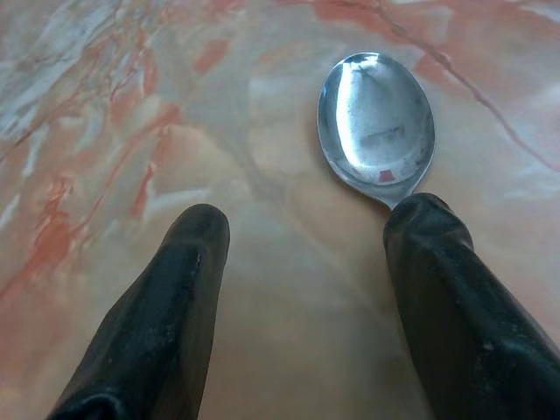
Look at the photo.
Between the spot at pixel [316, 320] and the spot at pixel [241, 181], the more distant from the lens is the spot at pixel [241, 181].
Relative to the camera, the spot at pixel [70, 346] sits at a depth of 14 cm.
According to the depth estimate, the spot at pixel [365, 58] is 15 cm from the camera.
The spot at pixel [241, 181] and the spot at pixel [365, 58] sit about 7 cm from each other.
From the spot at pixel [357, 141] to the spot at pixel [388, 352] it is 8 cm.
